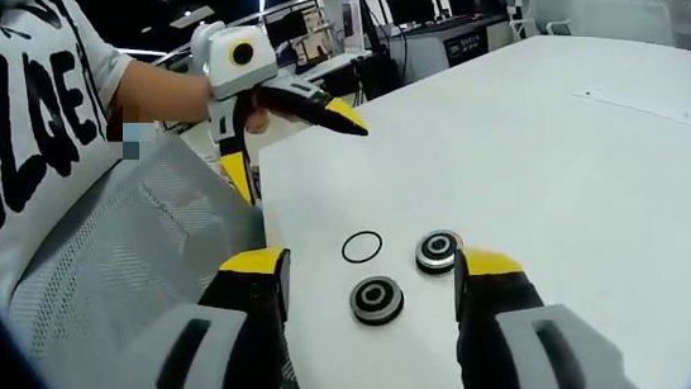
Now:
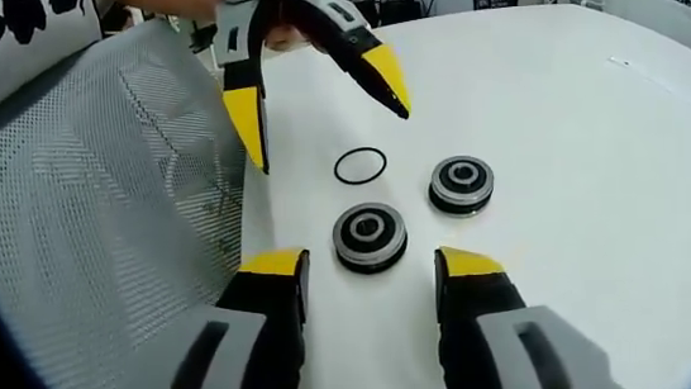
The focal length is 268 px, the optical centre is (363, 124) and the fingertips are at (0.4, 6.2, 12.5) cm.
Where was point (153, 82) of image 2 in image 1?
[172, 190]
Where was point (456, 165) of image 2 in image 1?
[435, 239]
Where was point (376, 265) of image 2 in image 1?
[383, 318]
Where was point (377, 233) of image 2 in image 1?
[381, 297]
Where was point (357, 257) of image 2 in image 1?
[369, 315]
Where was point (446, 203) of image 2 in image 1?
[431, 268]
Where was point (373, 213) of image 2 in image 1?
[377, 284]
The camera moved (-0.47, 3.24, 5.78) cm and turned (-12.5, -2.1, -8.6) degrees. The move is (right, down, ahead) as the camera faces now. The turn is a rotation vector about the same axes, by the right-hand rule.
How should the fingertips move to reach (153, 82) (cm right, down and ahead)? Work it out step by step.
In image 1: (172, 190)
Lens distortion: too large to triangulate
Depth by eye ~ 21.0 cm
Right of the camera ~ -21.5 cm
Down from the camera ~ -4.3 cm
Offset = (right, down, depth) - fingertips = (-21.5, -4.3, 21.0) - (0.4, 6.2, 12.5) = (-21.9, -10.5, 8.5) cm
Between the fingers? no
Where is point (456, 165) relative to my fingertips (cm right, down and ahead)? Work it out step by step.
In image 1: (435, 239)
Lens distortion: small
With the camera's turn undone = (435, 239) rotated by (12.5, 2.1, 8.6) degrees = (427, 185)
Shift in x = 427 - 456 = -29 px
Pixels from centre = 427 - 363 = 64 px
Depth = (focal length * move right - pixels from centre * move ahead) / shift = (268 * (-0.47) - 64 * 5.78) / (-29) = (-125.96 - 369.92) / (-29) = -495.88 / (-29) = 17.1 cm
Right of the camera ~ 6.2 cm
Down from the camera ~ 2.7 cm
Offset = (right, down, depth) - fingertips = (6.2, 2.7, 17.1) - (0.4, 6.2, 12.5) = (5.8, -3.5, 4.6) cm
Between the fingers? no
